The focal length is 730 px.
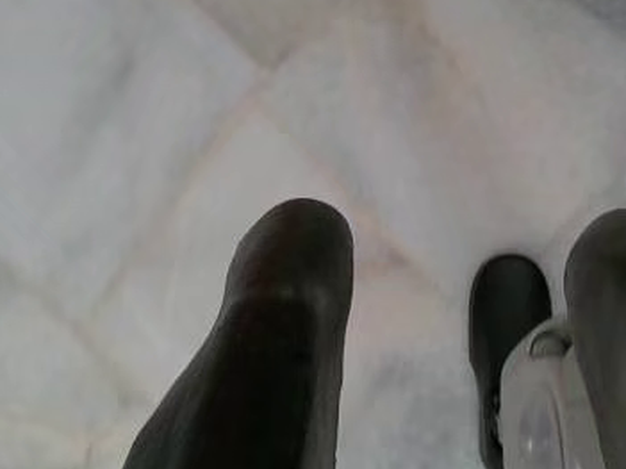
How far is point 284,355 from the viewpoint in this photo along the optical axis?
7.0 centimetres

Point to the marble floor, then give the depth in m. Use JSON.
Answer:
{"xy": [102, 59], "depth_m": 0.673}

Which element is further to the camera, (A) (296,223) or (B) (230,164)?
(B) (230,164)

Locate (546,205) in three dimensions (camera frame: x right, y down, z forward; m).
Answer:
(0.204, -0.025, 0.613)

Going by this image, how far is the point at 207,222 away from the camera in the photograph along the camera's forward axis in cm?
66.4

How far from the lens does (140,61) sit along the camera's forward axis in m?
0.667

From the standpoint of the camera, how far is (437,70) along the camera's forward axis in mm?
624

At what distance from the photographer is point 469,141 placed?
622 millimetres

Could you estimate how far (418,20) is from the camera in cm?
62.5

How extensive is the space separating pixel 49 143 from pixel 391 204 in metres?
0.315

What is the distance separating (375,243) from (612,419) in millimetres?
554

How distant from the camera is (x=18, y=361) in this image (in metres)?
0.702

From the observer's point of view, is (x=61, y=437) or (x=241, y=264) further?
(x=61, y=437)

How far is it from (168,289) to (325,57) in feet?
0.824

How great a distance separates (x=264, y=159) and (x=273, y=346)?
0.587 m

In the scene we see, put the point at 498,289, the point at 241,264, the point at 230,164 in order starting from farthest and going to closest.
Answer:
1. the point at 230,164
2. the point at 498,289
3. the point at 241,264

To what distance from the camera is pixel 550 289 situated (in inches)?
24.31

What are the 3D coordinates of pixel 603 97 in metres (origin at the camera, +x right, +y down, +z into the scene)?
(0.253, -0.120, 0.600)
